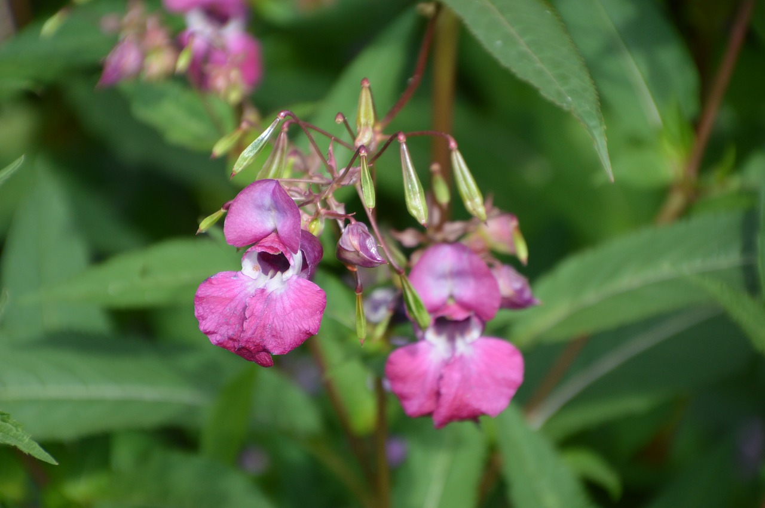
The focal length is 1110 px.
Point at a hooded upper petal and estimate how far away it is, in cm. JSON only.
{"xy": [455, 283], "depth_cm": 23.3}
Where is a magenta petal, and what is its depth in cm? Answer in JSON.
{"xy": [479, 381], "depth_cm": 22.7}
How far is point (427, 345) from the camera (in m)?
0.233
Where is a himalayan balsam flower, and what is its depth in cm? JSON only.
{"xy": [263, 279], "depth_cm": 21.5}
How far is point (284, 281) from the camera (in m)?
0.214
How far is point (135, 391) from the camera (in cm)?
30.2
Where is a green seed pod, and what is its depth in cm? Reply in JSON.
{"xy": [412, 186], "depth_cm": 21.3}
